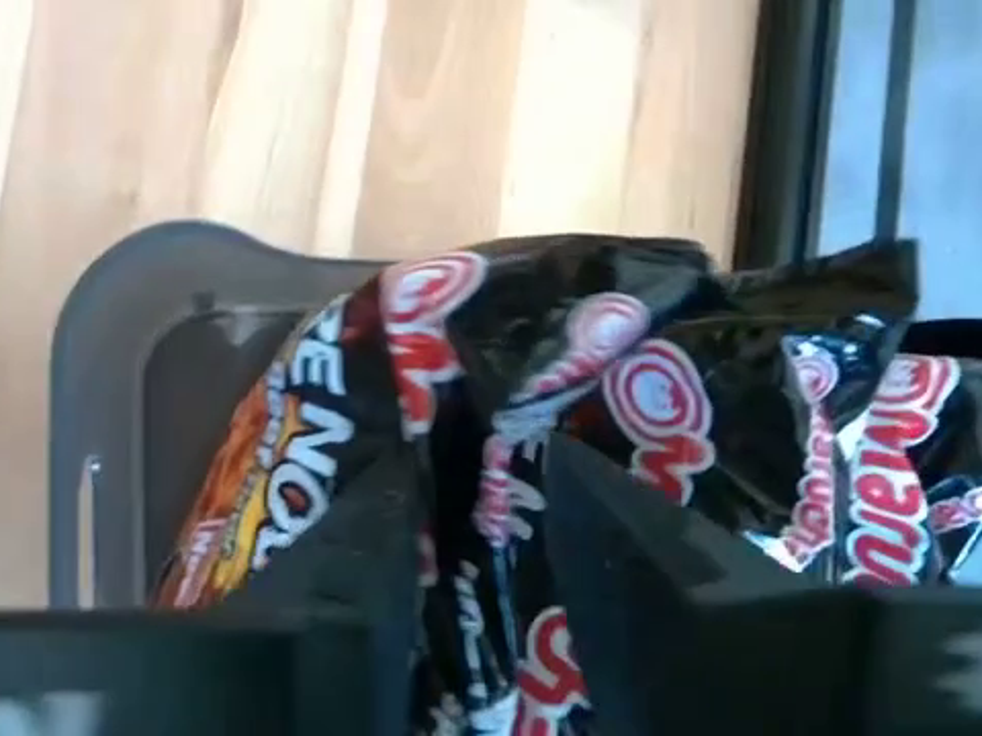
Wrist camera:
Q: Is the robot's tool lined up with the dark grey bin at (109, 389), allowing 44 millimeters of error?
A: no
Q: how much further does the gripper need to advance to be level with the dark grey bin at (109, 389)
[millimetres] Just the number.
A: 62
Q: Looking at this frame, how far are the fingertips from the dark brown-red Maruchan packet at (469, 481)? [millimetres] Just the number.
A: 7
